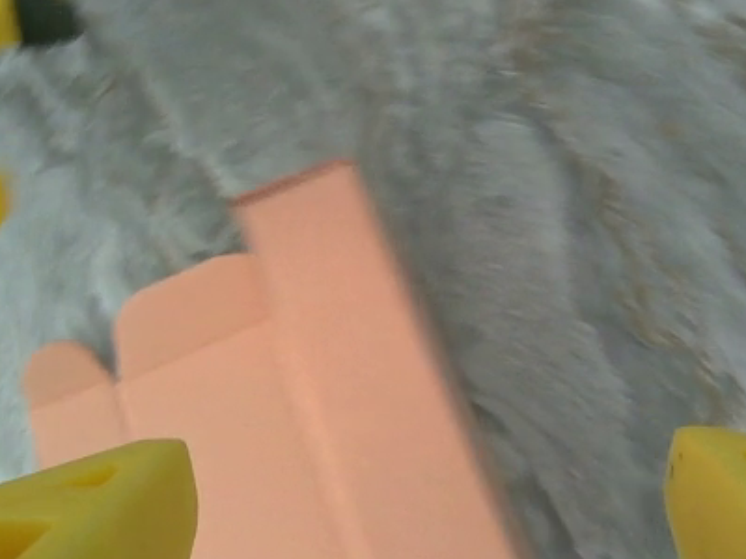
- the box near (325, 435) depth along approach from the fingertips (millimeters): 83
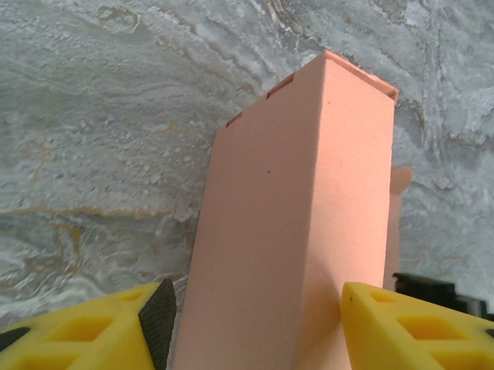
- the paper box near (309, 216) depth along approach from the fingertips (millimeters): 11
